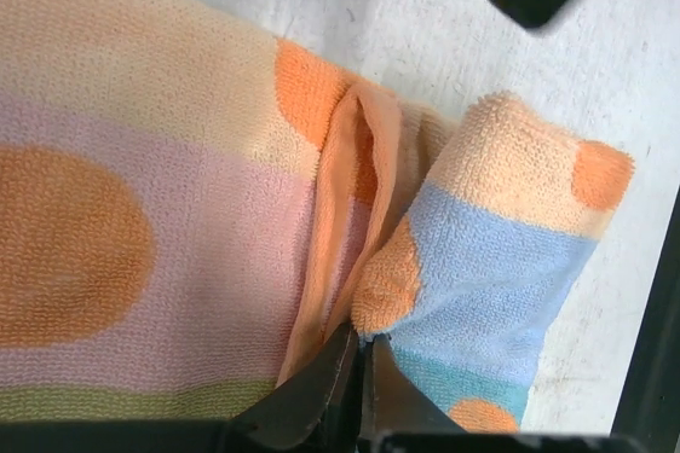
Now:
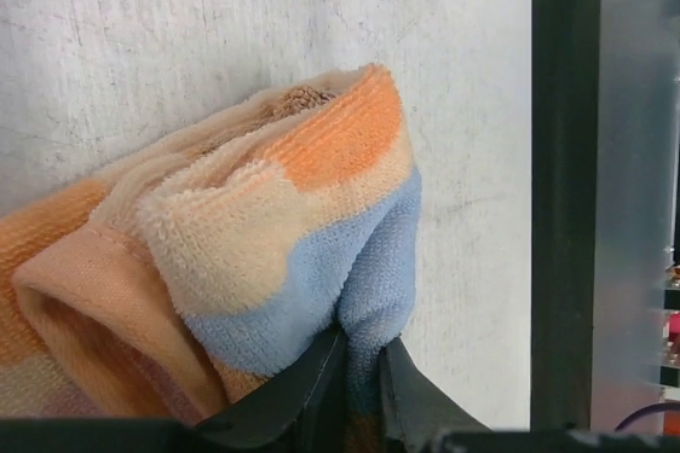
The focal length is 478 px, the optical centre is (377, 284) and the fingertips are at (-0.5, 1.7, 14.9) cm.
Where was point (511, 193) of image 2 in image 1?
[606, 378]
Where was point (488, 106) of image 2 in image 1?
[606, 303]
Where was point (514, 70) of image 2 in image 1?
[637, 279]
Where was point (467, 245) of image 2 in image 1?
[554, 414]
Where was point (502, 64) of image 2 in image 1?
[628, 273]
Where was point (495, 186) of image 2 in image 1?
[593, 369]
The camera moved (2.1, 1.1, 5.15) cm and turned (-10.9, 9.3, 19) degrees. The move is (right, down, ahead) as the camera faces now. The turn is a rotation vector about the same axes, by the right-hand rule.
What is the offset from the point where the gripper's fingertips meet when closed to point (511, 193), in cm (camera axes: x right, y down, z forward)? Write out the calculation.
Match in image 1: (606, 378)
Lens distortion: small
Without the rotation = (606, 378) rotated by (10.9, -9.3, -19) degrees = (519, 223)
Disparity in y = 223 - 193 = 30 px
Pixels from centre = 223 - 284 = -61 px
Depth = (focal length * move down - pixels from centre * move ahead) / disparity = (478 * 1.1 - (-61) * 5.15) / 30 = (525.8 - (-314.15)) / 30 = 839.95 / 30 = 28.0 cm
Right of the camera = (x - centre x) * depth / focal length = (511 - 377) * 28.0 / 478 = 7.8 cm
Down from the camera = (y - centre y) * depth / focal length = (193 - 284) * 28.0 / 478 = -5.3 cm
From the fingertips = (right, down, depth) - fingertips = (7.8, -5.3, 28.0) - (-0.5, 1.7, 14.9) = (8.3, -7.0, 13.1) cm
Is that point where the fingertips would close? no
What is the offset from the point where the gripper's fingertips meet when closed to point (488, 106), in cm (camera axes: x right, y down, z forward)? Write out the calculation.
Match in image 1: (606, 303)
Lens distortion: small
Without the rotation = (606, 303) rotated by (10.9, -9.3, -19) degrees = (501, 154)
Disparity in y = 154 - 106 = 48 px
Pixels from centre = 154 - 284 = -130 px
Depth = (focal length * move down - pixels from centre * move ahead) / disparity = (478 * 1.1 - (-130) * 5.15) / 48 = (525.8 - (-669.5)) / 48 = 1195.3 / 48 = 24.9 cm
Right of the camera = (x - centre x) * depth / focal length = (488 - 377) * 24.9 / 478 = 5.8 cm
Down from the camera = (y - centre y) * depth / focal length = (106 - 284) * 24.9 / 478 = -9.3 cm
From the fingertips = (right, down, depth) - fingertips = (5.8, -9.3, 24.9) - (-0.5, 1.7, 14.9) = (6.3, -11.0, 10.0) cm
Is that point where the fingertips would close? no
